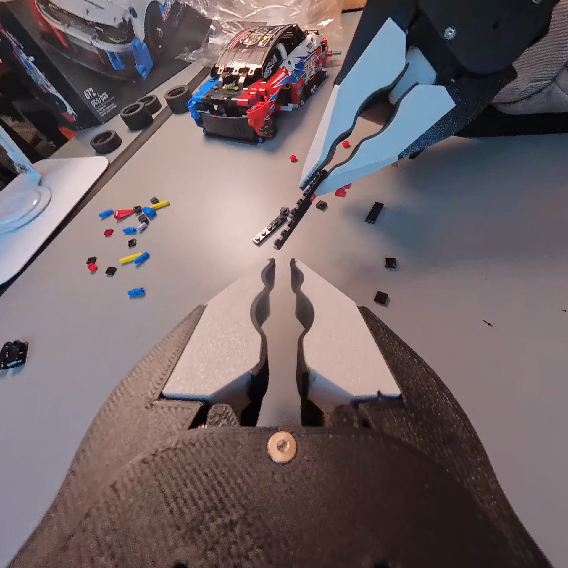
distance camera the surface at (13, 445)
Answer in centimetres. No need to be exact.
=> Roughly 17 centimeters from the viewpoint.
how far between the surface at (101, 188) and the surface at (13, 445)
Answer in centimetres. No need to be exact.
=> Straight line: 29 centimeters.
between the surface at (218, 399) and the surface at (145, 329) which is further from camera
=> The more distant is the surface at (145, 329).
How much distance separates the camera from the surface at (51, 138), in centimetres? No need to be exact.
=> 163 centimeters from the camera.
